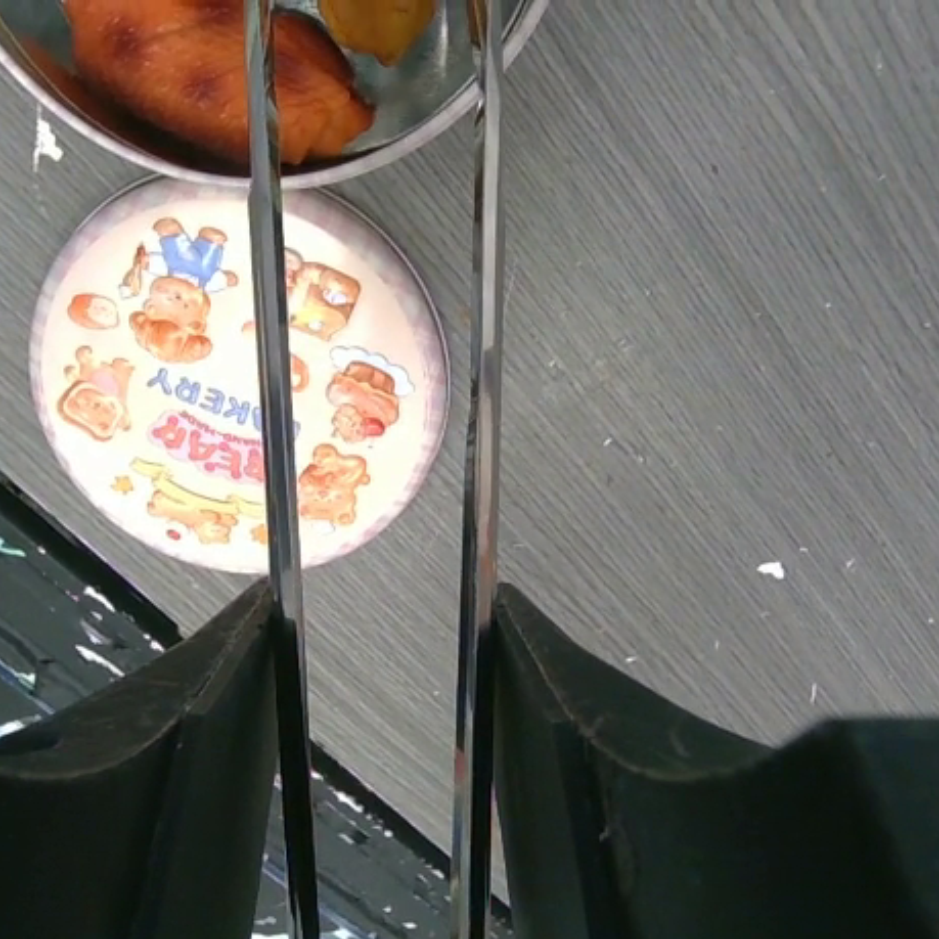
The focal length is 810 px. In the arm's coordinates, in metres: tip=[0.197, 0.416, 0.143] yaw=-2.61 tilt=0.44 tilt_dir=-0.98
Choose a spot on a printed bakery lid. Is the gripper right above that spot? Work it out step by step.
Printed bakery lid: at (146, 342)
Spot straight below the gripper: (399, 404)
Error right in the picture ≈ -0.078 m
Error up in the picture ≈ 0.019 m
Picture right, in the arm's axes = (cos(yaw), sin(yaw)) = (cos(-2.61), sin(-2.61)) = (-0.862, -0.507)
Picture up, in the arm's axes = (-sin(yaw), cos(yaw)) = (0.507, -0.862)
Move = error right × picture right + error up × picture up = -0.078 × (-0.862, -0.507) + 0.019 × (0.507, -0.862) = (0.077, 0.023) m
Goal = tip + move = (0.197, 0.416) + (0.077, 0.023) = (0.274, 0.439) m
Length of the move = √(0.077² + 0.023²) = 0.080 m
Lined up (within 0.02 m)? 0.080 ≥ 0.02, so no
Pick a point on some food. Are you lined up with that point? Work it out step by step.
Food: at (387, 35)
Spot straight below the gripper: (399, 404)
Error right in the picture ≈ -0.003 m
Error up in the picture ≈ 0.100 m
Picture right, in the arm's axes = (cos(yaw), sin(yaw)) = (cos(-2.61), sin(-2.61)) = (-0.862, -0.507)
Picture up, in the arm's axes = (-sin(yaw), cos(yaw)) = (0.507, -0.862)
Move = error right × picture right + error up × picture up = -0.003 × (-0.862, -0.507) + 0.100 × (0.507, -0.862) = (0.053, -0.085) m
Goal = tip + move = (0.197, 0.416) + (0.053, -0.085) = (0.250, 0.331) m
Length of the move = √(0.053² + (-0.085)²) = 0.100 m
Lined up (within 0.02 m)? 0.100 ≥ 0.02, so no
